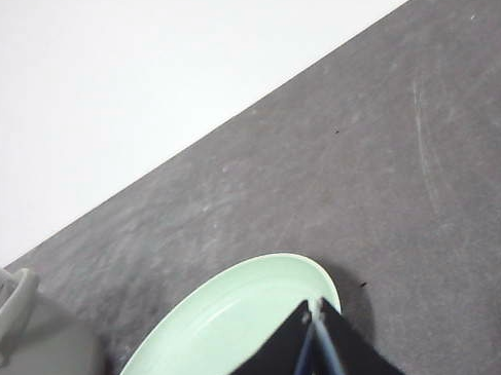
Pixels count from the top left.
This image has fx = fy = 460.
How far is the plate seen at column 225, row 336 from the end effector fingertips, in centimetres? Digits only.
23.2
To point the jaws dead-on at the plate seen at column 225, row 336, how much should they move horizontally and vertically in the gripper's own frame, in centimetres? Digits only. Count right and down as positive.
(-6.6, 13.4)
